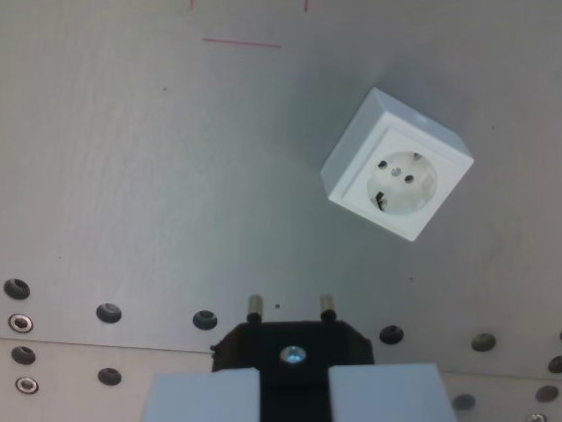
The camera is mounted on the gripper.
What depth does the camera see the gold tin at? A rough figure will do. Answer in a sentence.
I don't see the gold tin anywhere in the frame.

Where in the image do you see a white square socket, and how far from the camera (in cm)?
<398, 164>, 36 cm

